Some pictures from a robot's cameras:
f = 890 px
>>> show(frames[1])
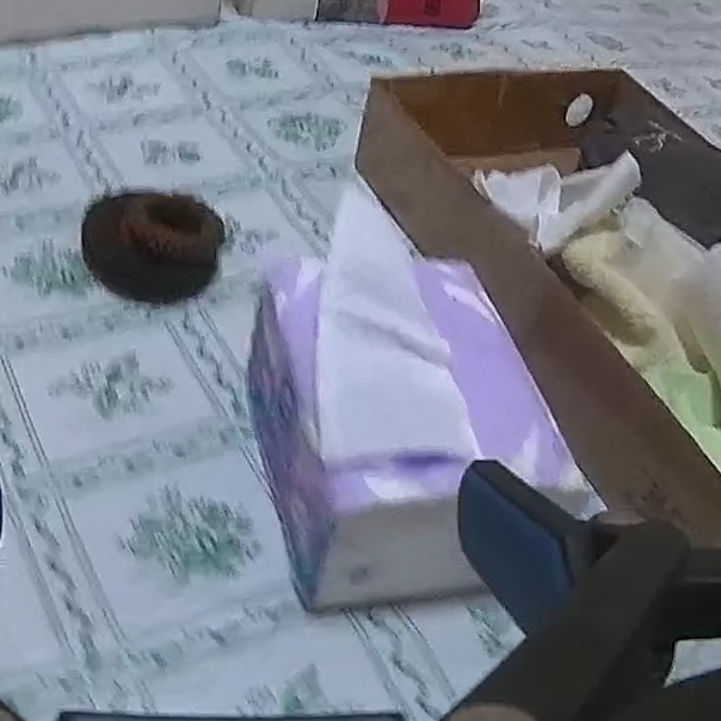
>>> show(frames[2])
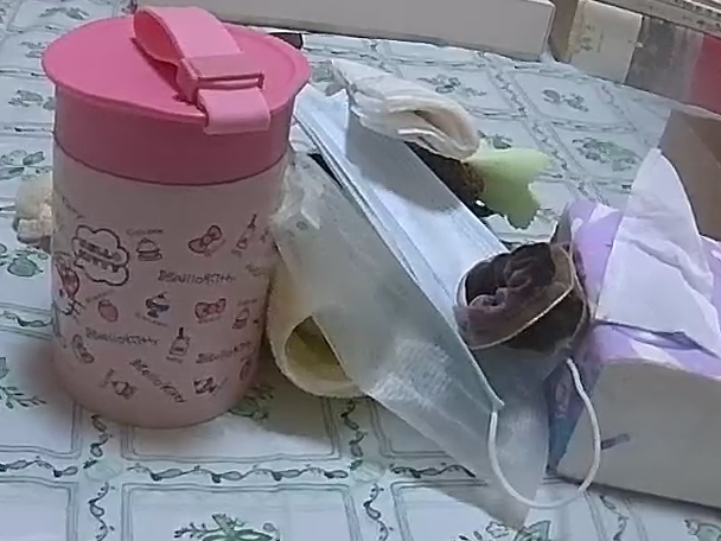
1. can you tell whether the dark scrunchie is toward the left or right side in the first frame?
left
